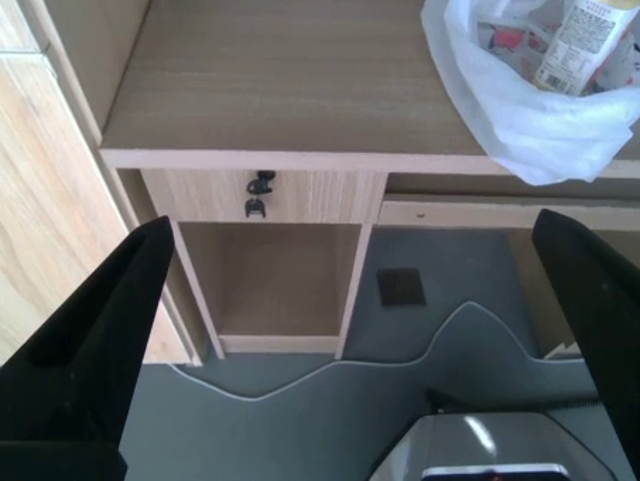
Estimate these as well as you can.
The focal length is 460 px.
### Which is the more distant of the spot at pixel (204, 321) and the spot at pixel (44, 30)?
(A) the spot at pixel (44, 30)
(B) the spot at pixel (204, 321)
(B)

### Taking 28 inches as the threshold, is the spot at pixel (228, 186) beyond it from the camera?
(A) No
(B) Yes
(A)

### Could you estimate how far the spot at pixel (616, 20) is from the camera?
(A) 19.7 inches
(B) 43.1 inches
(A)

